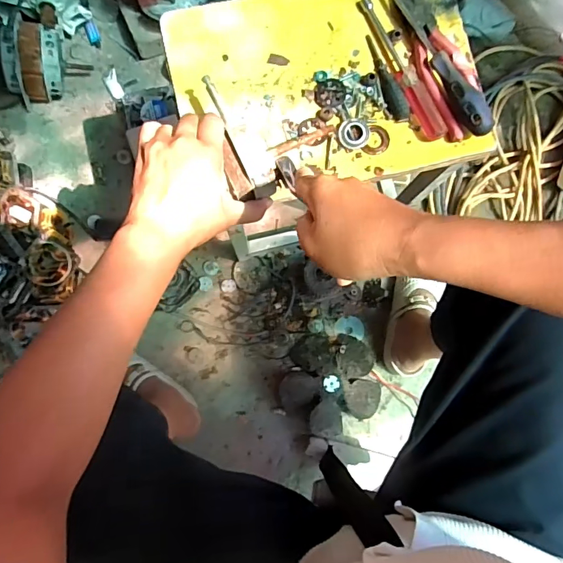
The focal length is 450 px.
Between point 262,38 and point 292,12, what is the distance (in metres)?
0.044

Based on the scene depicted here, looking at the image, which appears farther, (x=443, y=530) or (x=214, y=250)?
(x=214, y=250)

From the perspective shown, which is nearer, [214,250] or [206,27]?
[206,27]

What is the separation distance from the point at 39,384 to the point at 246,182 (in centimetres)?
23.3

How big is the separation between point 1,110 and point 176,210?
2.578 feet

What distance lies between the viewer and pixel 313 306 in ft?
2.959

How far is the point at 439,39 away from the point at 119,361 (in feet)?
1.510

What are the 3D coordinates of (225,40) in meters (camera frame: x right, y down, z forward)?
(-0.062, -0.266, 0.497)

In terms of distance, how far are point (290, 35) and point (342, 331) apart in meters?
0.556

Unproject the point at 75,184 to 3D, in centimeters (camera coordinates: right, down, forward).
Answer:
(-41.7, -19.6, 91.2)

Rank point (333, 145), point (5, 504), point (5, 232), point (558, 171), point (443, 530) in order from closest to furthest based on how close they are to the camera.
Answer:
1. point (5, 504)
2. point (443, 530)
3. point (333, 145)
4. point (5, 232)
5. point (558, 171)

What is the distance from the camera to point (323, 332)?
89.1cm

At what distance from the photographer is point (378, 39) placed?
0.500 m

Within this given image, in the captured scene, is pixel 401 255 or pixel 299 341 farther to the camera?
pixel 299 341

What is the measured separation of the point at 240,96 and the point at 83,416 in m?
0.361

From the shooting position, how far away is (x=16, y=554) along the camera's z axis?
0.825 ft

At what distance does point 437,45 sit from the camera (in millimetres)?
486

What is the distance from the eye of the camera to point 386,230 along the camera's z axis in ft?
0.934

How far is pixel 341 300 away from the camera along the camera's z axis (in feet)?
2.899

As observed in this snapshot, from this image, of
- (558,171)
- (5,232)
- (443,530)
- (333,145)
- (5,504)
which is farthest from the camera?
(558,171)

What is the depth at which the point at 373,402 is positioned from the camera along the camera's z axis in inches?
33.66

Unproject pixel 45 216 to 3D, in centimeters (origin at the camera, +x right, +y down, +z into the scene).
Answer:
(-43.6, -12.0, 83.1)

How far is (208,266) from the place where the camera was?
90.1cm
